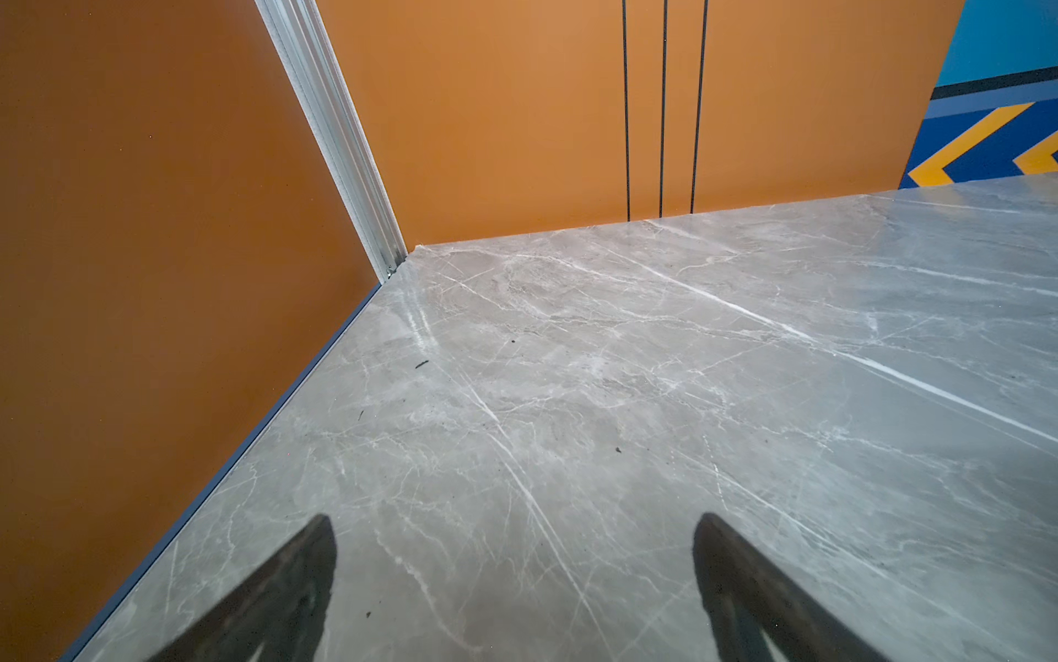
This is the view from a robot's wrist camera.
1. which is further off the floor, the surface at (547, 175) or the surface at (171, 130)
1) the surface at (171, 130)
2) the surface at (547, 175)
1) the surface at (171, 130)
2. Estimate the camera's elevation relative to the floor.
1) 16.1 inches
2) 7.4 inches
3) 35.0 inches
2) 7.4 inches
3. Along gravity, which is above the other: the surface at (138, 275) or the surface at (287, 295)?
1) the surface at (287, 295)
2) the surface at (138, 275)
2) the surface at (138, 275)
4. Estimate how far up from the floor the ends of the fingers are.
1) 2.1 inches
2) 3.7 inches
2) 3.7 inches
